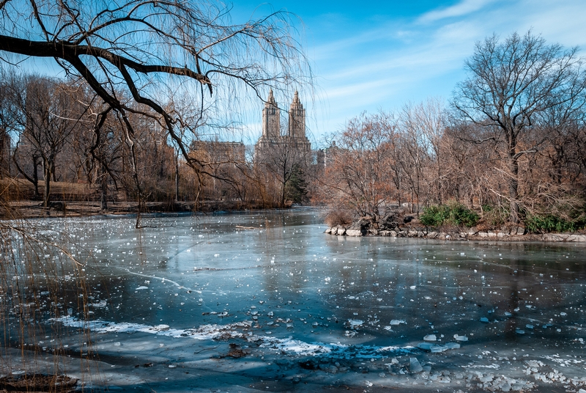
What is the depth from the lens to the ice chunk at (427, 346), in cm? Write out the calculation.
Edge pixels: (417, 344), (433, 346)
Real span across the view ≈ 20.2 cm
Apparent span = sqrt((433 - 417)^2 + (346 - 344)^2) = 16 px
Focal length ≈ 420 px
Distance from the camera = focal length * real span / apparent span = 420 * 20.2 / 16 = 530.2 cm
